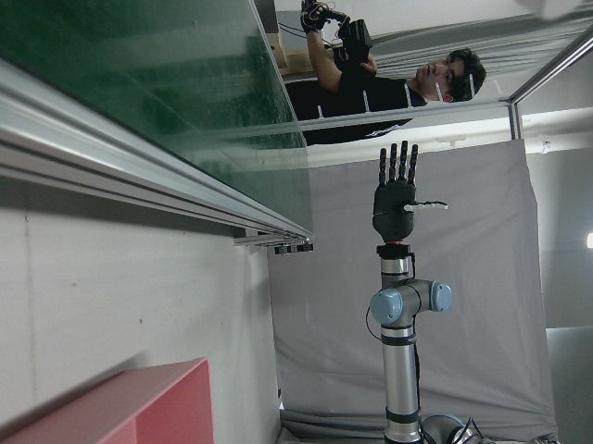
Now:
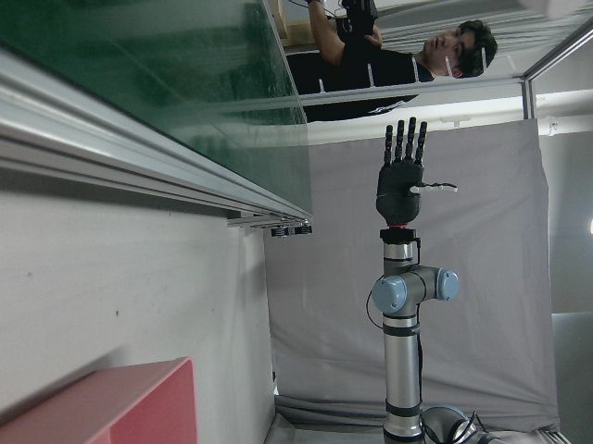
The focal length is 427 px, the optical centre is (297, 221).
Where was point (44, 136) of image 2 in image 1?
[137, 178]
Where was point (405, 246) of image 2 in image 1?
[401, 261]
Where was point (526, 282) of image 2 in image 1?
[520, 295]
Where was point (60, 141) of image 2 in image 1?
[145, 180]
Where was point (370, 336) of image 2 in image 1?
[370, 349]
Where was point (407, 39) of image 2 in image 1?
[401, 64]
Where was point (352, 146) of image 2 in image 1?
[350, 168]
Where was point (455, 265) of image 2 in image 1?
[451, 279]
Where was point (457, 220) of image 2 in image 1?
[451, 236]
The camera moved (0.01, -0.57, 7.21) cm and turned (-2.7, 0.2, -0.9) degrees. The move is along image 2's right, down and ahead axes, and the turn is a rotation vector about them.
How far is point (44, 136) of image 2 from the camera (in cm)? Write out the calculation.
Match in image 1: (137, 178)
Lens distortion: small
Without the rotation = (137, 178) rotated by (2.7, -0.2, 0.9) degrees = (135, 155)
Parallax in x = 135 - 44 = 91 px
Pixels from centre = 135 - 297 = -162 px
Depth = (focal length * move right - pixels from centre * move ahead) / parallax = (427 * 0.01 - (-162) * 7.21) / 91 = (4.27 - (-1168.02)) / 91 = 1172.29 / 91 = 12.9 cm
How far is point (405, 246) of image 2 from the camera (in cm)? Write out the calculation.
Match in image 1: (401, 261)
Lens distortion: small
Without the rotation = (401, 261) rotated by (2.7, -0.2, 0.9) degrees = (399, 242)
Parallax in x = 399 - 405 = -6 px, too small to triangulate
Estimated depth ≈ 105.8 cm
